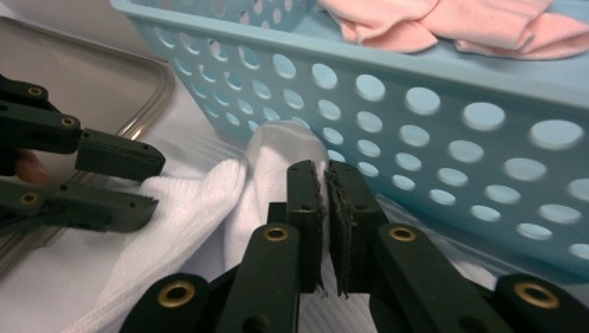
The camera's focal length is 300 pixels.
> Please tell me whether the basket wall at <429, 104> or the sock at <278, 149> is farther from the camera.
the sock
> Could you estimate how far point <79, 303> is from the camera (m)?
0.138 meters
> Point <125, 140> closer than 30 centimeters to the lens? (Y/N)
Y
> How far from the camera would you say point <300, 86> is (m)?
0.103 meters
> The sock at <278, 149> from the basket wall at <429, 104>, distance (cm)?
5.2 centimeters
